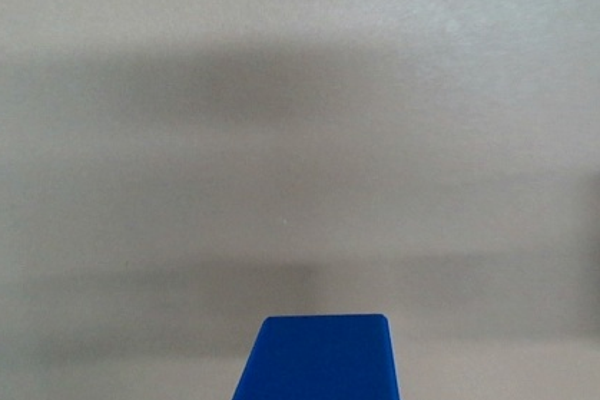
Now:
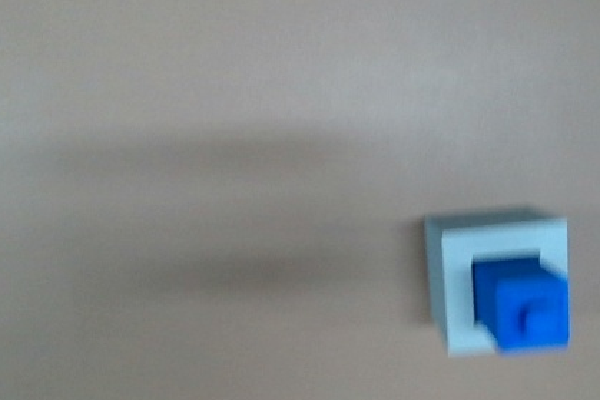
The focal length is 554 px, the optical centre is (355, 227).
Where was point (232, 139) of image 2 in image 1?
[283, 23]
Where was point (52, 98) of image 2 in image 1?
out of view
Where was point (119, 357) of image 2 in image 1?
[107, 398]
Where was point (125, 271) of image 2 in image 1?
[105, 264]
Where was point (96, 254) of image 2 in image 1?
[54, 236]
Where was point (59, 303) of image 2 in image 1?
[1, 316]
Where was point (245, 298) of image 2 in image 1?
[310, 306]
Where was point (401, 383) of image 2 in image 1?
out of view
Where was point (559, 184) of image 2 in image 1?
out of view
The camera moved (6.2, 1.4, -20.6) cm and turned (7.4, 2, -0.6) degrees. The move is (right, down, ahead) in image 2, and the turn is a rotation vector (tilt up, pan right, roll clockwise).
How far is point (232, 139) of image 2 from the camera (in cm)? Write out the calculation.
Match in image 1: (283, 23)
Lens distortion: small
With the camera's turn undone = (283, 23) rotated by (-7.4, -2, 0.6) degrees = (268, 99)
Parallax in y = 99 − 139 = -40 px
Pixels from centre = 99 − 227 = -128 px
Depth = (focal length × move down − pixels from centre × move ahead) / parallax = (554 × 1.4 − (-128) × (-20.6)) / (-40) = (775.6 − 2636.8) / (-40) = -1861.2 / (-40) = 46.5 cm
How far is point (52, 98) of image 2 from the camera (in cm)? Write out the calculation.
Match in image 1: out of view, so can't triangulate
Estimated depth ≈ 44.5 cm
